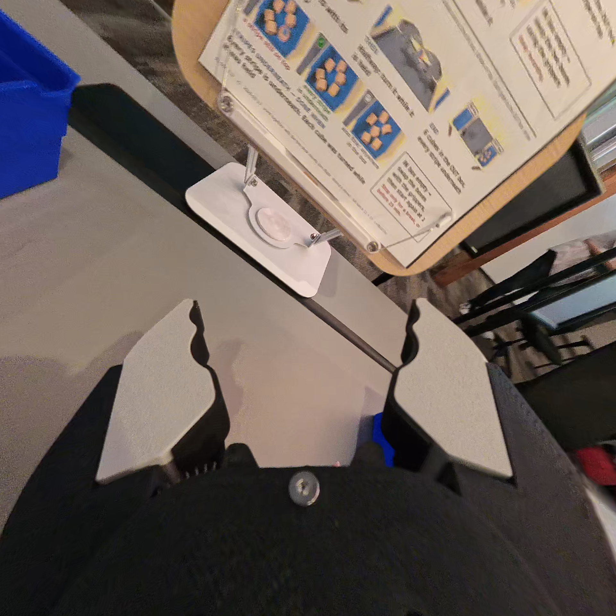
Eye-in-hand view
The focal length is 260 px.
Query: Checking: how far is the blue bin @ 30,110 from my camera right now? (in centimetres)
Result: 17.6 centimetres
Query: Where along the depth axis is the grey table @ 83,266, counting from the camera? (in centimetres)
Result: 22.9 centimetres
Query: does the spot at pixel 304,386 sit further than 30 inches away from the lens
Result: nope
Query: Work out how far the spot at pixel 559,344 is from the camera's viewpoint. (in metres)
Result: 4.255 metres
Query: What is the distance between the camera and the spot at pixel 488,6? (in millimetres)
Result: 205 millimetres
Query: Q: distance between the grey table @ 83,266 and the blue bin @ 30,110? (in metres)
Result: 0.112 metres
